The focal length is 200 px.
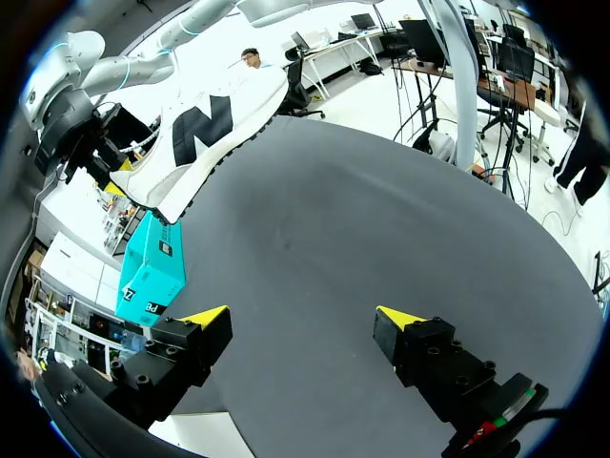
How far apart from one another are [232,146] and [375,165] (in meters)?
0.31

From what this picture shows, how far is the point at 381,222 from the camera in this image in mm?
336

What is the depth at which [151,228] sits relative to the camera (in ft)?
1.78

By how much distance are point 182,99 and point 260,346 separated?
403 millimetres

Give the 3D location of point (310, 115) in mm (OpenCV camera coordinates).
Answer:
(96, -1625, 2439)

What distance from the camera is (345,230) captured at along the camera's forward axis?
366 mm

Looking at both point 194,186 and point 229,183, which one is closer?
point 194,186

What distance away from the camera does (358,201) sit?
0.38 meters

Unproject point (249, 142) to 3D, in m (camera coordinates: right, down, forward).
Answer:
(-0.251, -0.423, 0.844)

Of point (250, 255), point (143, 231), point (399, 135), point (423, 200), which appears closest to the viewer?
point (423, 200)

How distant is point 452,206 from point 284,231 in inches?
13.48

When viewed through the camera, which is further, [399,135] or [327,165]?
[399,135]

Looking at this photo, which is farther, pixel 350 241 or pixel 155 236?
pixel 155 236

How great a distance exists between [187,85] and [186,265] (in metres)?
0.56

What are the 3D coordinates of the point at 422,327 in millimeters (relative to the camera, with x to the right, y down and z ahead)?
(45, 36, 61)

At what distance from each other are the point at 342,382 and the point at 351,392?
0.02 meters

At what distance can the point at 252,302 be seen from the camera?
381mm

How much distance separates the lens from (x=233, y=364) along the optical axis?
0.32m

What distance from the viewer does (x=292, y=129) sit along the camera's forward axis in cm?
70.1

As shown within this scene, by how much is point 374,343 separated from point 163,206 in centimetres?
34.0

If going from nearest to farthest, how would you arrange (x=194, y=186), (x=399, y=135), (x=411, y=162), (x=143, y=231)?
(x=194, y=186) → (x=411, y=162) → (x=143, y=231) → (x=399, y=135)

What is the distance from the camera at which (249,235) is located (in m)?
0.49

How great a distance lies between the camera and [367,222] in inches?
13.80
